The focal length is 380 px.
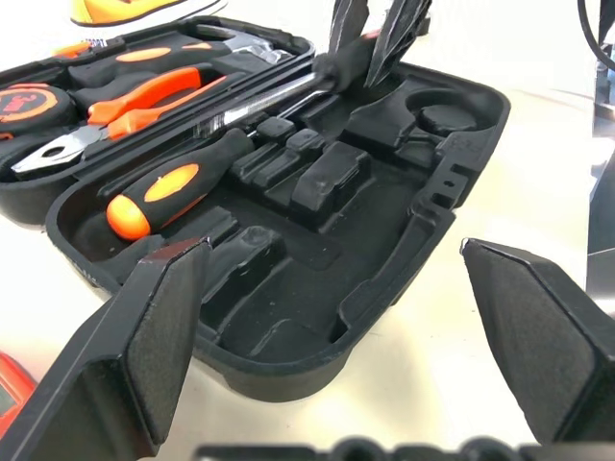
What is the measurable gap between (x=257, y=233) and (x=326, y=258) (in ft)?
0.11

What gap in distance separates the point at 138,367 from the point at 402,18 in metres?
0.21

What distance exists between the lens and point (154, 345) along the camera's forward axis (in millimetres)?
67

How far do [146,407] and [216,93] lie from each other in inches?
8.10

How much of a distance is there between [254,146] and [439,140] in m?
0.11

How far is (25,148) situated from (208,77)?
128 millimetres

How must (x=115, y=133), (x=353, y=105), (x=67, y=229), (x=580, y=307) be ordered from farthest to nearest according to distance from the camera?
(x=353, y=105)
(x=115, y=133)
(x=67, y=229)
(x=580, y=307)

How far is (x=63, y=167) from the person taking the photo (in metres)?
0.19

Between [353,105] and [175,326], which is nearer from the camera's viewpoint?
[175,326]

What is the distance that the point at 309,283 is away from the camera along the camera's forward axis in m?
0.16

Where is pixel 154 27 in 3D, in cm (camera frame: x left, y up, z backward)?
(12.9, 17.1, -31.4)

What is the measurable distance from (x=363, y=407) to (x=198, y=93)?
0.651ft

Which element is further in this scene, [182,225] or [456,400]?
[182,225]

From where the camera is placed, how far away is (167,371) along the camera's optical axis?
0.07 m

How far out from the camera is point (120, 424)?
6.1cm

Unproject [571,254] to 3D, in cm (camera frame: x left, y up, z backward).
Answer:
(-12.8, -1.2, -18.1)

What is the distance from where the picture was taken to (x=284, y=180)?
19.8 centimetres

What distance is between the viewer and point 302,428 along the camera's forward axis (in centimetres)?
12.1

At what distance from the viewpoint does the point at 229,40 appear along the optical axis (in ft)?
1.03

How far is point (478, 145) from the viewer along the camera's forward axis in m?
0.21

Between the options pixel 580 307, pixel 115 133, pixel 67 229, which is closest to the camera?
pixel 580 307

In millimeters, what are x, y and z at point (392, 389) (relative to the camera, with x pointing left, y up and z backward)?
(-30, -56, -131)

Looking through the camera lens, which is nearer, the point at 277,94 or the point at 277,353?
the point at 277,353
